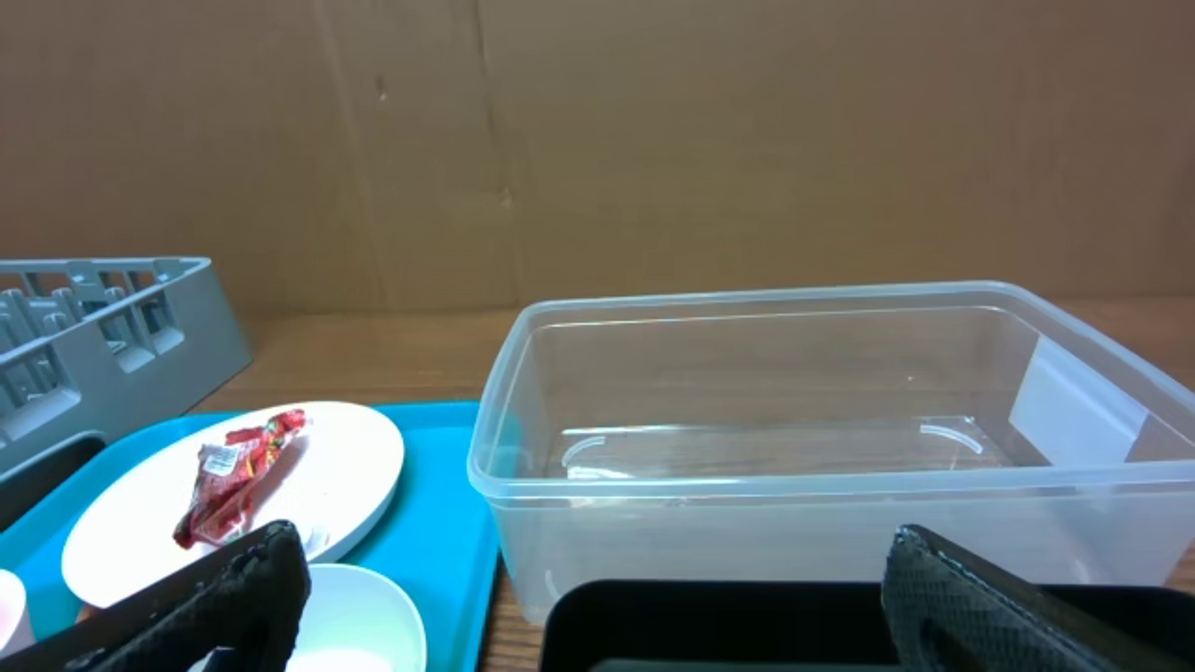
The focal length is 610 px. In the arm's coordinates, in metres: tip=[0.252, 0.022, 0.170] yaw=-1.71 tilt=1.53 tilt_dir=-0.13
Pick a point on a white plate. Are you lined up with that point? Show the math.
White plate: at (338, 473)
Spot straight below the gripper: below the image
Gap right in the image ≈ -0.185 m
Gap up in the image ≈ 0.248 m
Image right, in the arm's axes = (cos(yaw), sin(yaw)) = (cos(-1.71), sin(-1.71)) = (-0.139, -0.990)
Image up, in the arm's axes = (-sin(yaw), cos(yaw)) = (0.990, -0.139)
Move = gap right × image right + gap up × image up = -0.185 × (-0.139, -0.990) + 0.248 × (0.990, -0.139) = (0.271, 0.149) m
Target = tip + move = (0.252, 0.022) + (0.271, 0.149) = (0.523, 0.171) m
Distance to move = √(0.271² + 0.149²) = 0.309 m
Lined up (within 0.02 m)? 0.309 ≥ 0.02, so no
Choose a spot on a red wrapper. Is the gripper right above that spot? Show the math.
Red wrapper: at (234, 463)
Spot straight below the gripper: below the image
Gap right in the image ≈ -0.250 m
Gap up in the image ≈ 0.245 m
Image right, in the arm's axes = (cos(yaw), sin(yaw)) = (cos(-1.71), sin(-1.71)) = (-0.139, -0.990)
Image up, in the arm's axes = (-sin(yaw), cos(yaw)) = (0.990, -0.139)
Move = gap right × image right + gap up × image up = -0.250 × (-0.139, -0.990) + 0.245 × (0.990, -0.139) = (0.277, 0.213) m
Target = tip + move = (0.252, 0.022) + (0.277, 0.213) = (0.529, 0.235) m
Distance to move = √(0.277² + 0.213²) = 0.349 m
Lined up (within 0.02 m)? 0.349 ≥ 0.02, so no
